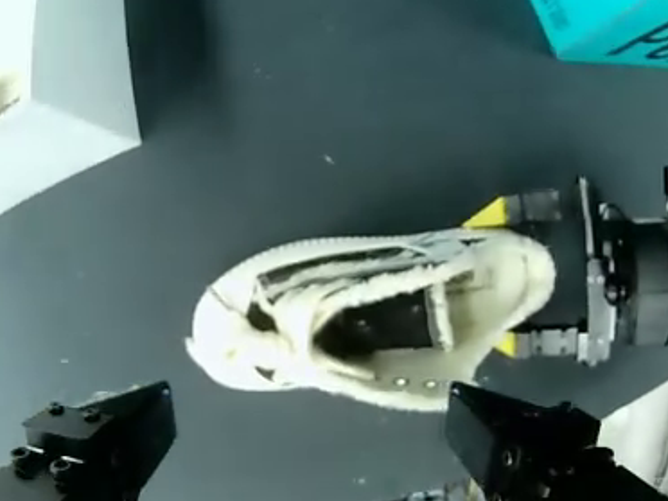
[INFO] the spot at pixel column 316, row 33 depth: 27.7 cm
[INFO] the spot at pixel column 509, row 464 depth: 6.8 cm
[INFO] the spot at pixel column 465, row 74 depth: 28.3 cm
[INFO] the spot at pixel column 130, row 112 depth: 26.3 cm
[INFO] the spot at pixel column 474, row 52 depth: 28.2 cm
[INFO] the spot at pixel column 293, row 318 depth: 20.9 cm
